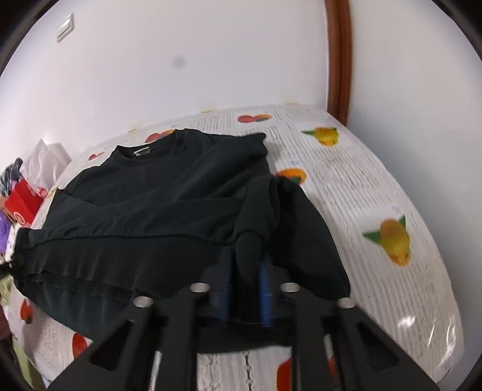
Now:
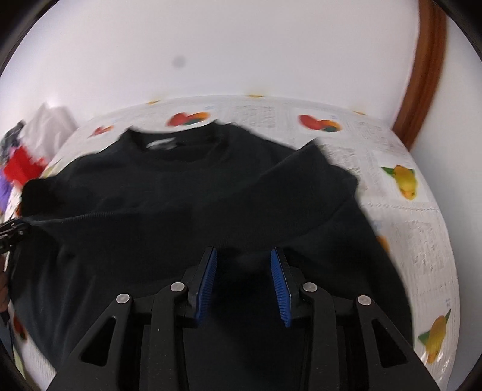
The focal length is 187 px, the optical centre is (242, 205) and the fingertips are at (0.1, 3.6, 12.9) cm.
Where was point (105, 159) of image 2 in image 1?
[103, 168]
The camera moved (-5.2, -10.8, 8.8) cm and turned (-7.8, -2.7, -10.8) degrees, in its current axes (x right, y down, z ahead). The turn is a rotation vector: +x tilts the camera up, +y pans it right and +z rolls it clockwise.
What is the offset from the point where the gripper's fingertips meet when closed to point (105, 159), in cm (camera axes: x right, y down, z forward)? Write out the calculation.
Same point in image 1: (103, 168)
Lens distortion: too large to triangulate
Depth ≈ 22.6 cm
Right of the camera ≈ -21.4 cm
Down from the camera ≈ -7.1 cm
Offset = (right, down, depth) − fingertips = (-21.4, -7.1, 22.6) − (0.1, 3.6, 12.9) = (-21.5, -10.7, 9.7) cm
If I closed now, would that point be between the fingertips? no
